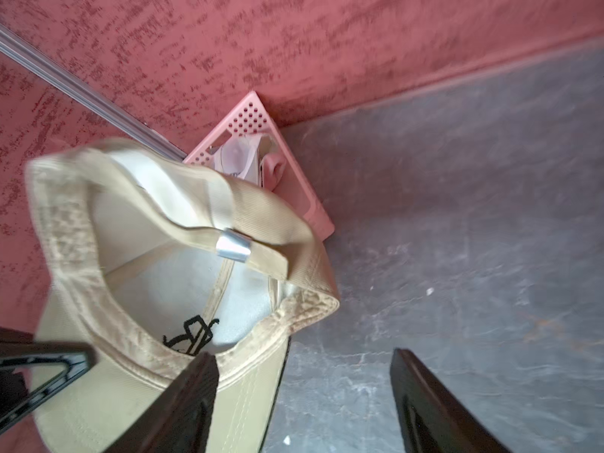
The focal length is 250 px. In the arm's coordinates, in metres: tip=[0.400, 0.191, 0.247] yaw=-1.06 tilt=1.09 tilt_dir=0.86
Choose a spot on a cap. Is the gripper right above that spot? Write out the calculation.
Cap: at (188, 265)
Spot straight below the gripper: (422, 375)
Offset right in the image ≈ -0.153 m
Offset up in the image ≈ 0.081 m
Image right, in the arm's axes = (cos(yaw), sin(yaw)) = (cos(-1.06), sin(-1.06)) = (0.489, -0.872)
Image up, in the arm's axes = (-sin(yaw), cos(yaw)) = (0.872, 0.489)
Move = offset right * image right + offset up * image up = -0.153 * (0.489, -0.872) + 0.081 * (0.872, 0.489) = (-0.004, 0.173) m
Target = tip + move = (0.400, 0.191) + (-0.004, 0.173) = (0.396, 0.364) m
Length of the move = sqrt((-0.004)^2 + 0.173^2) = 0.173 m
Lined up (within 0.02 m)? 0.173 >= 0.02, so no
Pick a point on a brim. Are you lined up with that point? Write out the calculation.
Brim: at (90, 414)
Spot straight below the gripper: (422, 375)
Offset right in the image ≈ -0.195 m
Offset up in the image ≈ -0.026 m
Image right, in the arm's axes = (cos(yaw), sin(yaw)) = (cos(-1.06), sin(-1.06)) = (0.489, -0.872)
Image up, in the arm's axes = (-sin(yaw), cos(yaw)) = (0.872, 0.489)
Move = offset right * image right + offset up * image up = -0.195 * (0.489, -0.872) + (-0.026) * (0.872, 0.489) = (-0.118, 0.157) m
Target = tip + move = (0.400, 0.191) + (-0.118, 0.157) = (0.282, 0.348) m
Length of the move = sqrt((-0.118)^2 + 0.157^2) = 0.196 m
Lined up (within 0.02 m)? 0.196 >= 0.02, so no
